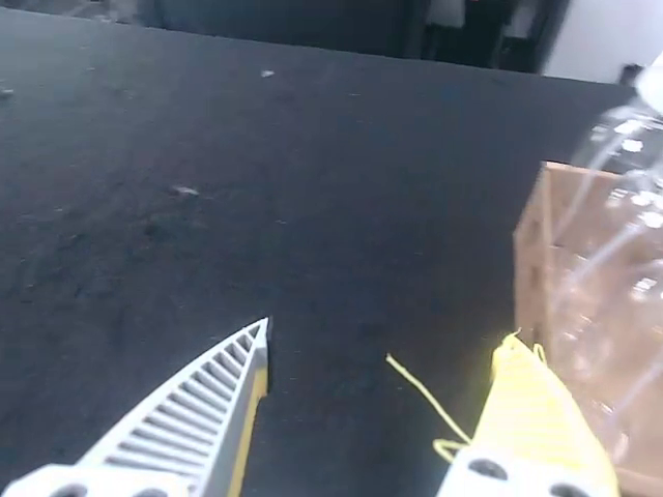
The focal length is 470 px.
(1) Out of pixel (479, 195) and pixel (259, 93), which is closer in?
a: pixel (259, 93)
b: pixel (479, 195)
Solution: b
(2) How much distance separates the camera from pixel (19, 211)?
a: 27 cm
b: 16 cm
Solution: a
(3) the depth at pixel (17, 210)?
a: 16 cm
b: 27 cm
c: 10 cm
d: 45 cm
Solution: b
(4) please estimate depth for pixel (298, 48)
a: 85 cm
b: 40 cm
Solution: b
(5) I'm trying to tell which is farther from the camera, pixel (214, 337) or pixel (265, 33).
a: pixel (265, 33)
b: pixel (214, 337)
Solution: a
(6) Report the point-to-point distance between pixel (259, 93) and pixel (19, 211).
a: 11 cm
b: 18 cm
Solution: b
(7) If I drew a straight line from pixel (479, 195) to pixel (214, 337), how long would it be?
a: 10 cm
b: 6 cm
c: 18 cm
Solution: c
